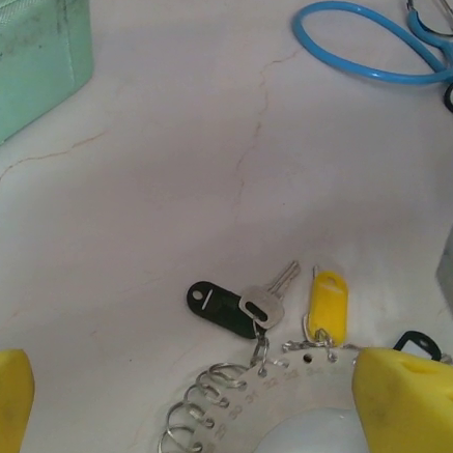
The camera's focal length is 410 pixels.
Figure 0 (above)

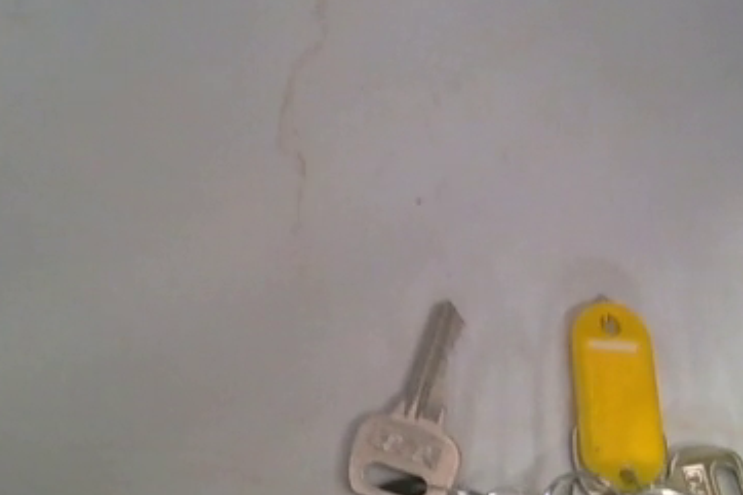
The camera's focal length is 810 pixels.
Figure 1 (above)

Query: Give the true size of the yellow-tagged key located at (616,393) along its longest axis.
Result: approximately 4.8 cm
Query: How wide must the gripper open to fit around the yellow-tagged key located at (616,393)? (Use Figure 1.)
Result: approximately 2.3 cm
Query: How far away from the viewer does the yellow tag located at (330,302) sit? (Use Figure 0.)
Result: approximately 23.7 cm
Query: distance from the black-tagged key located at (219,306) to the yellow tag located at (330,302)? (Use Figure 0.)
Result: approximately 6.6 cm
